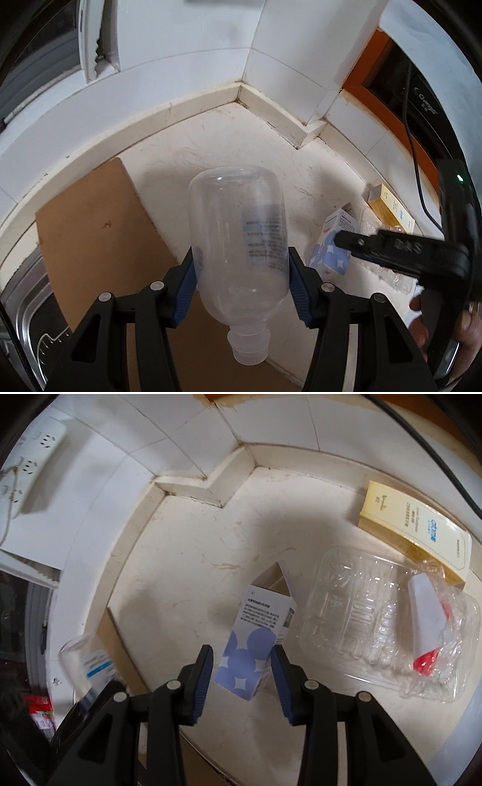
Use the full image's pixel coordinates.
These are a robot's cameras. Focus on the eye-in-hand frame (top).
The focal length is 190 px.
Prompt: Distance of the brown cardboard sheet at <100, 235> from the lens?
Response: Approximately 159 mm

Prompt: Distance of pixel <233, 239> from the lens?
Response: Approximately 95 mm

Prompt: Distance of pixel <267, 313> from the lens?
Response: Approximately 92 mm

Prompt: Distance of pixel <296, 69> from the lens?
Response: Approximately 218 mm

